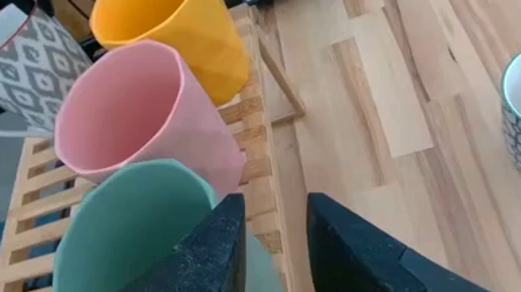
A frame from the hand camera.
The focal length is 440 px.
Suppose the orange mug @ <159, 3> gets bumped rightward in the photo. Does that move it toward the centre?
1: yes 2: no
1: yes
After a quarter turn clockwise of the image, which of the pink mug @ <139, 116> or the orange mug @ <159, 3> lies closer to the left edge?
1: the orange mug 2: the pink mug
2: the pink mug
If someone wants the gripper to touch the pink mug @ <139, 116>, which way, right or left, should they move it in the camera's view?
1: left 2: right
1: left
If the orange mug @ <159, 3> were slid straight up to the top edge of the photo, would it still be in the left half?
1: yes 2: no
1: yes
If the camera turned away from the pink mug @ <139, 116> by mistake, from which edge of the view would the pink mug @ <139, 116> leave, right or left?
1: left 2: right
1: left
